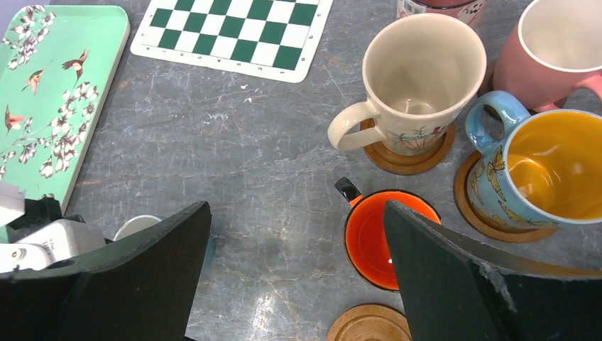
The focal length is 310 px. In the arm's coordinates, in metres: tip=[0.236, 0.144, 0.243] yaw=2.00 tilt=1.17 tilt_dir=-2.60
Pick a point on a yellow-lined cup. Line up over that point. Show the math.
Yellow-lined cup: pixel (554, 167)
Going straight down, the gripper lands at: (349, 235)
Gap right in the picture ≈ 0.205 m
Gap up in the picture ≈ 0.058 m
Picture right, in the arm's axes = (cos(yaw), sin(yaw)) = (cos(2.00), sin(2.00)) = (-0.416, 0.909)
Picture up, in the arm's axes = (-sin(yaw), cos(yaw)) = (-0.909, -0.416)
Move = gap right * picture right + gap up * picture up = 0.205 * (-0.416, 0.909) + 0.058 * (-0.909, -0.416) = (-0.138, 0.162) m
New position = tip + move = (0.236, 0.144) + (-0.138, 0.162) = (0.098, 0.306) m
Distance to move = sqrt((-0.138)^2 + 0.162^2) = 0.213 m
Lined up before the move (within 0.02 m)? 0.213 >= 0.02, so no
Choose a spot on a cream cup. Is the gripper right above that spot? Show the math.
Cream cup: pixel (419, 78)
Going straight down, the gripper lands at: (349, 235)
Gap right in the picture ≈ 0.088 m
Gap up in the picture ≈ 0.158 m
Picture right, in the arm's axes = (cos(yaw), sin(yaw)) = (cos(2.00), sin(2.00)) = (-0.416, 0.909)
Picture up, in the arm's axes = (-sin(yaw), cos(yaw)) = (-0.909, -0.416)
Move = gap right * picture right + gap up * picture up = 0.088 * (-0.416, 0.909) + 0.158 * (-0.909, -0.416) = (-0.180, 0.014) m
New position = tip + move = (0.236, 0.144) + (-0.180, 0.014) = (0.056, 0.158) m
Distance to move = sqrt((-0.180)^2 + 0.014^2) = 0.181 m
Lined up (within 0.02 m)? 0.181 >= 0.02, so no
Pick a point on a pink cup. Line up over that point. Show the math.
Pink cup: pixel (561, 42)
Going straight down, the gripper lands at: (349, 235)
Gap right in the picture ≈ 0.221 m
Gap up in the picture ≈ 0.175 m
Picture right, in the arm's axes = (cos(yaw), sin(yaw)) = (cos(2.00), sin(2.00)) = (-0.416, 0.909)
Picture up, in the arm's axes = (-sin(yaw), cos(yaw)) = (-0.909, -0.416)
Move = gap right * picture right + gap up * picture up = 0.221 * (-0.416, 0.909) + 0.175 * (-0.909, -0.416) = (-0.251, 0.128) m
New position = tip + move = (0.236, 0.144) + (-0.251, 0.128) = (-0.015, 0.272) m
Distance to move = sqrt((-0.251)^2 + 0.128^2) = 0.282 m
Lined up before the move (within 0.02 m)? 0.282 >= 0.02, so no
